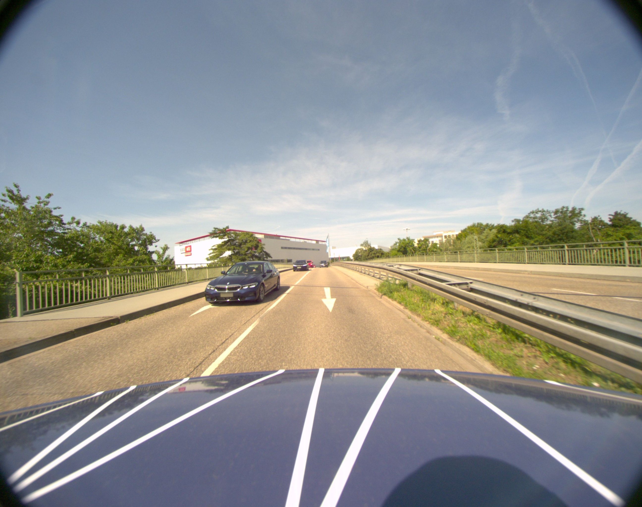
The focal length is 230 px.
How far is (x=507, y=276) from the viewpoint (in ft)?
42.6

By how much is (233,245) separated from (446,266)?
3886cm

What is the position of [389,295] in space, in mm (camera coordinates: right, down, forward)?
(2142, 1265, 7137)

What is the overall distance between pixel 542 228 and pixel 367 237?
41.3 meters

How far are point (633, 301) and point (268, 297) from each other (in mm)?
11570

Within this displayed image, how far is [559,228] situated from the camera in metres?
42.6

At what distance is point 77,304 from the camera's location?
24.5 feet

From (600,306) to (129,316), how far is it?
12.6 meters

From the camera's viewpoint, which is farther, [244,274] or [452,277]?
[452,277]

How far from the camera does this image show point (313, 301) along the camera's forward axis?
8.23 meters

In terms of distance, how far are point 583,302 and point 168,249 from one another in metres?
18.9

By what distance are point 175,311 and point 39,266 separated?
7943 millimetres

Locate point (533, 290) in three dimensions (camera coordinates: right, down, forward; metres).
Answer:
(8.10, 1.31, 8.62)

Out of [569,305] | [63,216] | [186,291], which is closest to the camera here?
[569,305]

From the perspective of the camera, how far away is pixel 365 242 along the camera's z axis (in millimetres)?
72581

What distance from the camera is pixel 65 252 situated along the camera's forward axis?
1347cm

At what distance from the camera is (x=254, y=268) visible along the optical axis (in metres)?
9.12

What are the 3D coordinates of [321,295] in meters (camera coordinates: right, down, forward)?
(-0.06, 1.74, 9.99)

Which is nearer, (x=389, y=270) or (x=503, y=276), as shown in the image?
(x=389, y=270)

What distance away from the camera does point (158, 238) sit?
185 ft

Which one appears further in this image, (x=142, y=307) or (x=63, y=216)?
(x=63, y=216)

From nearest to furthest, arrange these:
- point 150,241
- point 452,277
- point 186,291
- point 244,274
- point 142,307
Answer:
point 142,307, point 244,274, point 186,291, point 452,277, point 150,241

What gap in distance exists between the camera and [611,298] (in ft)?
22.5
